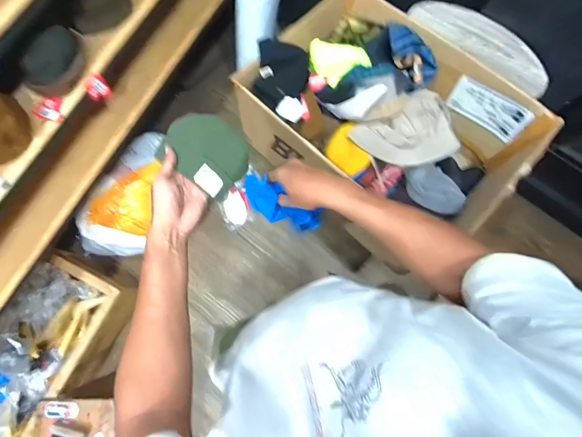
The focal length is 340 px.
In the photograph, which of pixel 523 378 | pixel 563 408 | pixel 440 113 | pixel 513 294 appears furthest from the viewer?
pixel 440 113

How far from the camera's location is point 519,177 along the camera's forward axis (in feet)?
2.788

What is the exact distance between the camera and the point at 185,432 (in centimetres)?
42.4

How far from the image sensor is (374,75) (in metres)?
0.923

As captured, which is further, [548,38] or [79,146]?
[548,38]

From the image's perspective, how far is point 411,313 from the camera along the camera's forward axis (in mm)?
401

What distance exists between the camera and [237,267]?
5.089 ft

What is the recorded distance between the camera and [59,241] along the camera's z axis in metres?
1.366

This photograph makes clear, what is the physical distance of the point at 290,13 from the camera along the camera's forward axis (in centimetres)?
134.2

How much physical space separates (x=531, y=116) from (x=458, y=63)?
23.4 centimetres

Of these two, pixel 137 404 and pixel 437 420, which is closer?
pixel 437 420

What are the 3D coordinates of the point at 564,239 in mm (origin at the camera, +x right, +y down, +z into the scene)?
(1225, 88, 1631)

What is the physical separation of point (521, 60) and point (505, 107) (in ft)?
0.393

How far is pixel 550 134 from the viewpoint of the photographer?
918mm

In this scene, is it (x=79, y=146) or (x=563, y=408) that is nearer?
(x=563, y=408)

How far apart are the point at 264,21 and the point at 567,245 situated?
163.7 centimetres

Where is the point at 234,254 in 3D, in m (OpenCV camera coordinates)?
(-0.261, 0.159, 1.557)

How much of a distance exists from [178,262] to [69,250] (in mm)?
1224

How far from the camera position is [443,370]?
295 mm

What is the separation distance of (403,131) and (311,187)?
1.800 feet

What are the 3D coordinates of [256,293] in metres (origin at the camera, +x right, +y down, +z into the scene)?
(-0.160, 0.332, 1.550)

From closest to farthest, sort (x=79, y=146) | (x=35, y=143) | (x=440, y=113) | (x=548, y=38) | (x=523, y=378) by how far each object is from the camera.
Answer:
(x=523, y=378), (x=35, y=143), (x=440, y=113), (x=79, y=146), (x=548, y=38)

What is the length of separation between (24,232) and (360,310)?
976 millimetres
